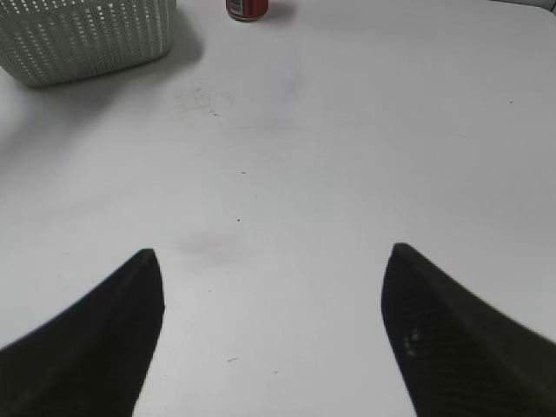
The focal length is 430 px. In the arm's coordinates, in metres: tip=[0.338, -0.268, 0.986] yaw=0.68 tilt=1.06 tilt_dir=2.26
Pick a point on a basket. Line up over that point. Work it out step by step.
Basket: at (88, 38)
Spot straight below the gripper: (277, 410)
Error right in the picture ≈ -0.177 m
Error up in the picture ≈ 0.320 m
Picture right, in the arm's axes = (cos(yaw), sin(yaw)) = (cos(0.68), sin(0.68)) = (0.778, 0.629)
Picture up, in the arm's axes = (-sin(yaw), cos(yaw)) = (-0.629, 0.778)
Move = error right × picture right + error up × picture up = -0.177 × (0.778, 0.629) + 0.320 × (-0.629, 0.778) = (-0.339, 0.138) m
New position = tip + move = (0.338, -0.268) + (-0.339, 0.138) = (-0.001, -0.130) m
Length of the move = √((-0.339)² + 0.138²) = 0.366 m
Lined up to begin with (within 0.02 m)? 0.366 ≥ 0.02, so no
